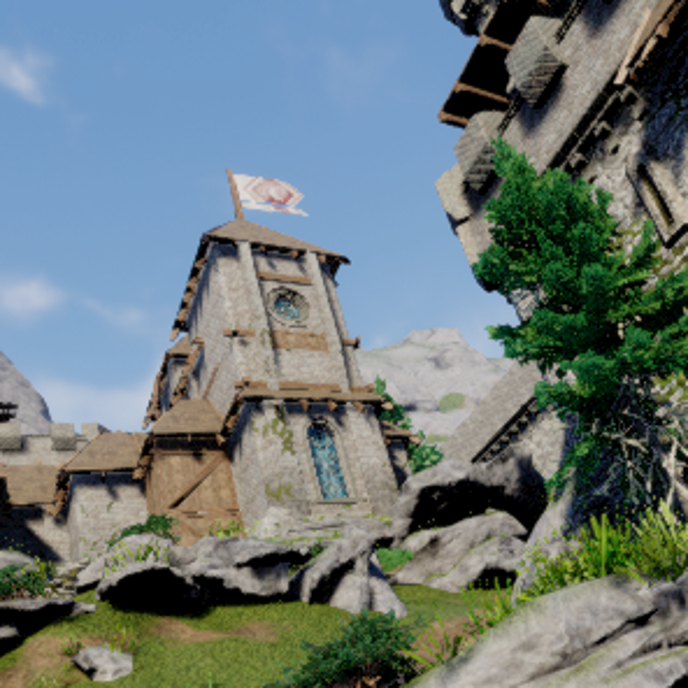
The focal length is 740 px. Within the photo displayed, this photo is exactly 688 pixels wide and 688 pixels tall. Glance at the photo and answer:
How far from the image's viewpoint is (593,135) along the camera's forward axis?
19.1 meters

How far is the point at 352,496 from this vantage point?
1238 inches

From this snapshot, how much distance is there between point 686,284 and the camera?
12.7 m

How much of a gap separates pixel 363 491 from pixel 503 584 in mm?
9213

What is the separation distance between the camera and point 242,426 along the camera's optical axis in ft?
108

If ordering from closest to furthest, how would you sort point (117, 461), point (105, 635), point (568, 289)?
point (568, 289) < point (105, 635) < point (117, 461)

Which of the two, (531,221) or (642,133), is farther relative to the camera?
(642,133)

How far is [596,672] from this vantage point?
6.57 meters

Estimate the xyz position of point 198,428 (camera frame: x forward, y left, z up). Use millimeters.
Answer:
(34196, 6173, -3997)

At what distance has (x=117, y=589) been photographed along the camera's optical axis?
17.3 m

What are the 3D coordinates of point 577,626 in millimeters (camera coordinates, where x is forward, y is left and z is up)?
(6984, -2378, -2887)

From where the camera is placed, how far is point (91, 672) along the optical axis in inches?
576

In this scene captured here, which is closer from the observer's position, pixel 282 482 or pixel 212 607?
pixel 212 607

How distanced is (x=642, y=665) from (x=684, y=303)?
858cm

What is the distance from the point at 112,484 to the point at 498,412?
20.8 m

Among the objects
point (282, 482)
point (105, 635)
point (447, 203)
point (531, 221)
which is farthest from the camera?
point (282, 482)

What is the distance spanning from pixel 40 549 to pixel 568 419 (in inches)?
1016

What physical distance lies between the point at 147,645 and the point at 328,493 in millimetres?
15830

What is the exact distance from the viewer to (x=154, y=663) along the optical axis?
1528 cm

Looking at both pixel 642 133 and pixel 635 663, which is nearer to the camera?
pixel 635 663

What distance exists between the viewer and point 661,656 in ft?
22.2

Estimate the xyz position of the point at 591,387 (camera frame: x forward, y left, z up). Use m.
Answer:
(11.79, -4.08, -0.72)

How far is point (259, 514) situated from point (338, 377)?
7717mm
